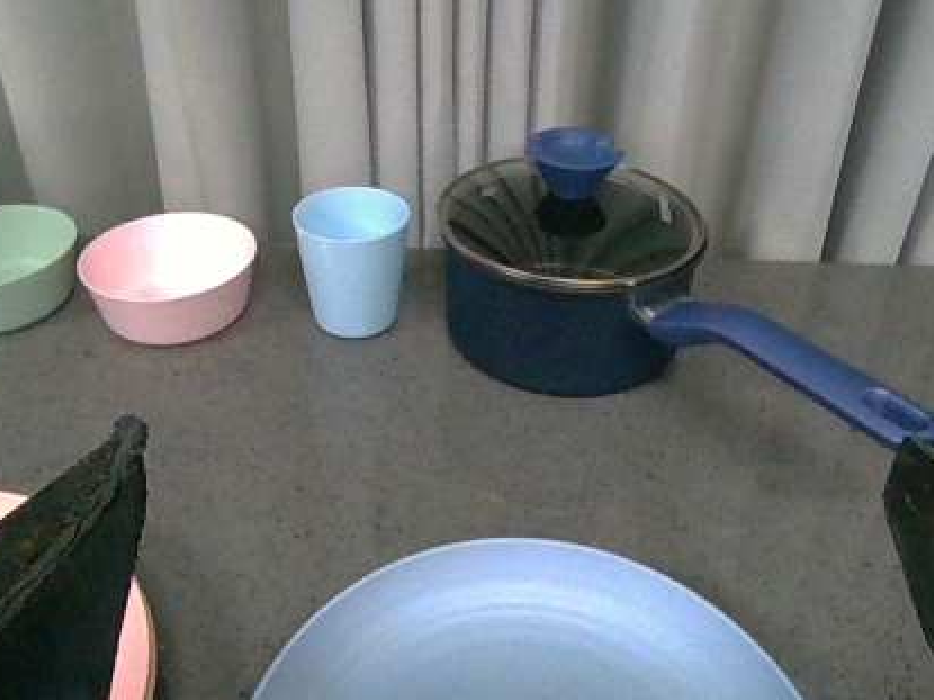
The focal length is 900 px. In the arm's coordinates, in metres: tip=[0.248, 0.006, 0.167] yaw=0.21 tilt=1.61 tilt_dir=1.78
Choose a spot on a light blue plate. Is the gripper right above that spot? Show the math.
Light blue plate: pixel (539, 678)
Spot straight below the gripper: below the picture
Error right in the picture ≈ 0.028 m
Error up in the picture ≈ 0.173 m
Picture right, in the arm's axes = (cos(yaw), sin(yaw)) = (cos(0.21), sin(0.21)) = (0.978, 0.208)
Picture up, in the arm's axes = (-sin(yaw), cos(yaw)) = (-0.208, 0.978)
Move = error right × picture right + error up × picture up = 0.028 × (0.978, 0.208) + 0.173 × (-0.208, 0.978) = (-0.009, 0.175) m
Goal = tip + move = (0.248, 0.006) + (-0.009, 0.175) = (0.239, 0.181) m
Distance to move = √((-0.009)² + 0.175²) = 0.175 m
Lined up (within 0.02 m)? 0.175 ≥ 0.02, so no
